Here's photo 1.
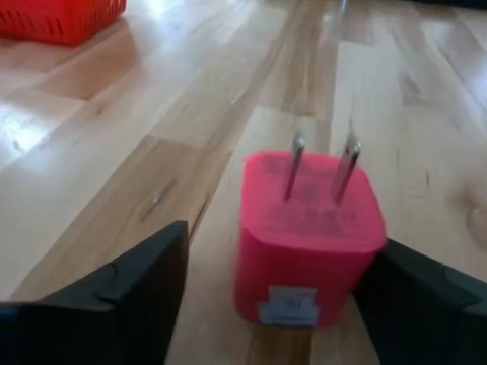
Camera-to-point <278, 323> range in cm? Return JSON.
{"result_cm": 9.4}
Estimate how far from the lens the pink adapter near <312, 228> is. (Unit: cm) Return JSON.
{"result_cm": 7.4}
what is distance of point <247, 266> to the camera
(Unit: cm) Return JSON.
{"result_cm": 8.1}
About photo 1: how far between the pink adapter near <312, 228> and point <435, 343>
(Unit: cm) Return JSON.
{"result_cm": 3.2}
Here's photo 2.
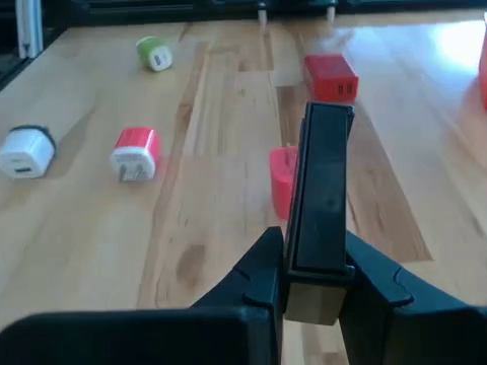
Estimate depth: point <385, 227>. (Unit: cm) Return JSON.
{"result_cm": 21.6}
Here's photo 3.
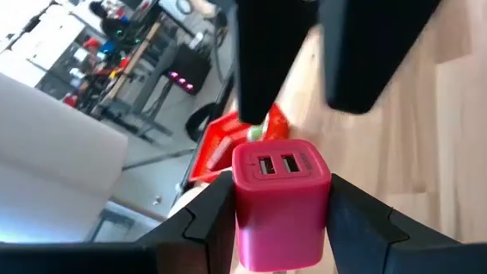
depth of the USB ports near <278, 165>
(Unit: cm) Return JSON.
{"result_cm": 9.6}
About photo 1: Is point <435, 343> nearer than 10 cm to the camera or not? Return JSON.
{"result": true}
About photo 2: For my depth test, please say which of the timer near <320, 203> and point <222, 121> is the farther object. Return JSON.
{"result": "point <222, 121>"}
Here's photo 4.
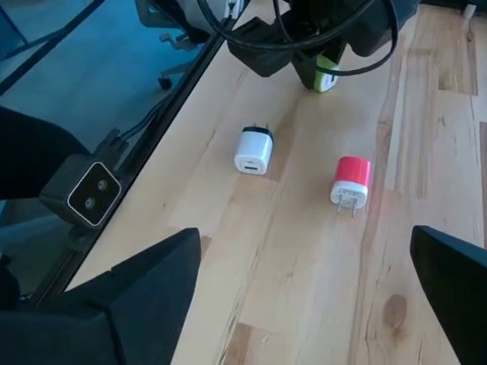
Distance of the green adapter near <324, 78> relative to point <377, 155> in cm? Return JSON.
{"result_cm": 10.7}
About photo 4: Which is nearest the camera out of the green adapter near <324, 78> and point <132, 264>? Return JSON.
{"result": "point <132, 264>"}
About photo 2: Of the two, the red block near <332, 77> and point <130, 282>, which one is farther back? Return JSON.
{"result": "red block near <332, 77>"}
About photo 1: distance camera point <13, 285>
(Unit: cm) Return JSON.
{"result_cm": 9.7}
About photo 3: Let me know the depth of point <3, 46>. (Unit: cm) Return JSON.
{"result_cm": 331.7}
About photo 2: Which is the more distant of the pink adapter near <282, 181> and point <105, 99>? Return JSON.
{"result": "point <105, 99>"}
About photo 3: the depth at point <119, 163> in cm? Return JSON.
{"result_cm": 31.5}
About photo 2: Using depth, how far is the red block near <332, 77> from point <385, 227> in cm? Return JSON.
{"result_cm": 17.0}
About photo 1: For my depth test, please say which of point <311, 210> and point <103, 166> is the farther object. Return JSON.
{"result": "point <103, 166>"}
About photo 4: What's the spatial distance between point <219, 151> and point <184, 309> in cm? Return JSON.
{"result_cm": 24.9}
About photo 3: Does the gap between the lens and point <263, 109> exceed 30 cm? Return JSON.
{"result": false}
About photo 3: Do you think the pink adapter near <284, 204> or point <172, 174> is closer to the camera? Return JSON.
{"result": "pink adapter near <284, 204>"}
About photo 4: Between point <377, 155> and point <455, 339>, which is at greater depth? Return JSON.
{"result": "point <377, 155>"}
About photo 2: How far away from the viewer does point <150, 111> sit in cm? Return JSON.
{"result_cm": 35.2}
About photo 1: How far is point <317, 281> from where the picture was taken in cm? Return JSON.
{"result_cm": 7.8}
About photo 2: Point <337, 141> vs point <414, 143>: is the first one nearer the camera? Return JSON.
{"result": true}
